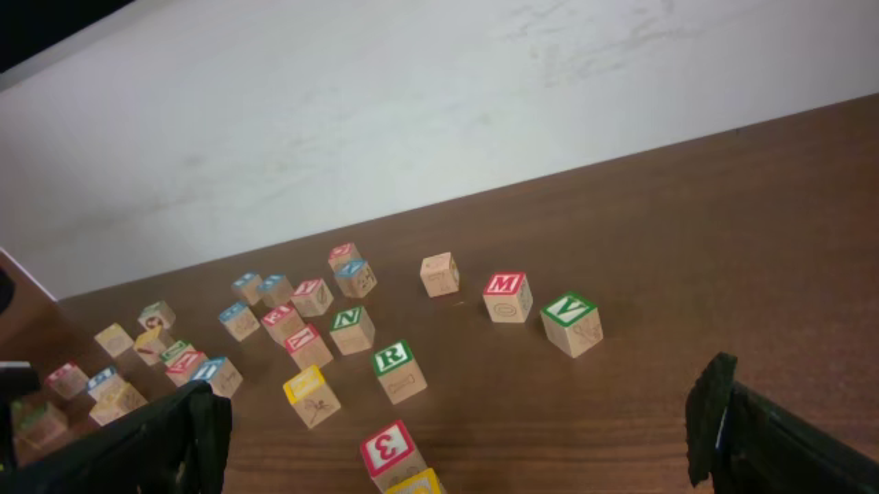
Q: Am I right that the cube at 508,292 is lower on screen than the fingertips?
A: no
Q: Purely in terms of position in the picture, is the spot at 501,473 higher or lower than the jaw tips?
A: lower
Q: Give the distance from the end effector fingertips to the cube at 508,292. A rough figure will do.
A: 0.28 m
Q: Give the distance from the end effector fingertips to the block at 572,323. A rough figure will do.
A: 0.23 m
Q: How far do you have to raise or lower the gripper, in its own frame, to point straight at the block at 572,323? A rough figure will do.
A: down by 0.11 m
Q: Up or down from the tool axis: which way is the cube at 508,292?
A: down
